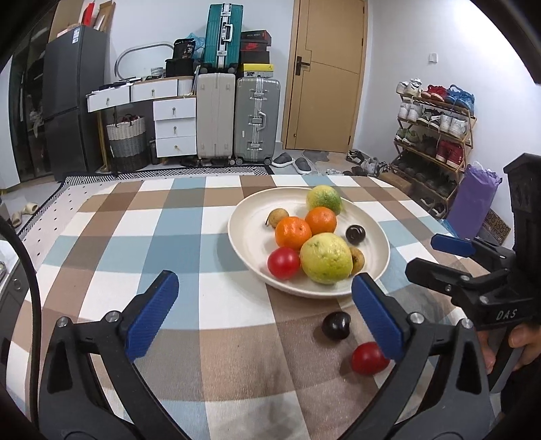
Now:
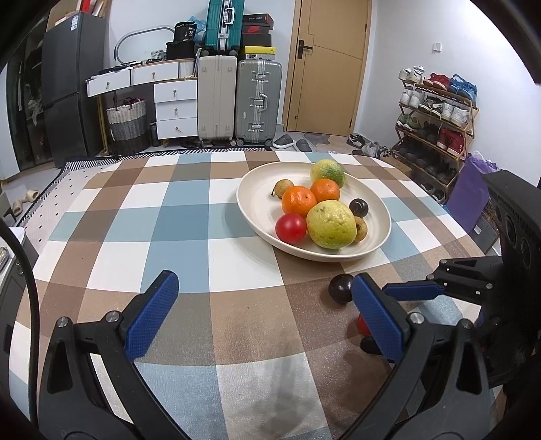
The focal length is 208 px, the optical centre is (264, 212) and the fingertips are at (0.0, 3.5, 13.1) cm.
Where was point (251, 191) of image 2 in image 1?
[243, 223]
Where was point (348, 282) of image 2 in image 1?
[342, 320]
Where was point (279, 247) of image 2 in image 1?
[271, 284]
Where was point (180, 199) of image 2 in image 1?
[172, 229]
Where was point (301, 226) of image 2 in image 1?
[294, 262]
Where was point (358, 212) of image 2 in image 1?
[356, 238]
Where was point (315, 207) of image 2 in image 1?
[309, 241]
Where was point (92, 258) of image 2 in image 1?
[84, 287]
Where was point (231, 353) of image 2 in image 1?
[220, 390]
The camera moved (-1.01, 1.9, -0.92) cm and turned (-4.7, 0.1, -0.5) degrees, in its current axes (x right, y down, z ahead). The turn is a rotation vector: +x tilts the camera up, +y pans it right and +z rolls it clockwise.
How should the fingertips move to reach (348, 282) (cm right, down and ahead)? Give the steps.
Match in image 1: (342, 320)
Lens distortion: too large to triangulate
Depth: about 17.6 cm
Right of the camera: about 7.9 cm
Down from the camera: about 6.6 cm
Offset = (right, down, depth) - fingertips = (7.9, 6.6, 17.6) - (0.0, 3.5, 13.1) = (7.9, 3.1, 4.5) cm
Would the fingertips close on that exact spot? no
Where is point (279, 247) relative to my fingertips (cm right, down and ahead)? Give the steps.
Match in image 1: (271, 284)
Lens distortion: too large to triangulate
Depth: about 21.2 cm
Right of the camera = (x - centre x) * depth / focal length = (279 - 264) * 21.2 / 208 = 1.5 cm
Down from the camera = (y - centre y) * depth / focal length = (247 - 212) * 21.2 / 208 = 3.6 cm
Offset = (right, down, depth) - fingertips = (1.5, 3.6, 21.2) - (0.0, 3.5, 13.1) = (1.5, 0.1, 8.1) cm
Would the fingertips close on that exact spot? no
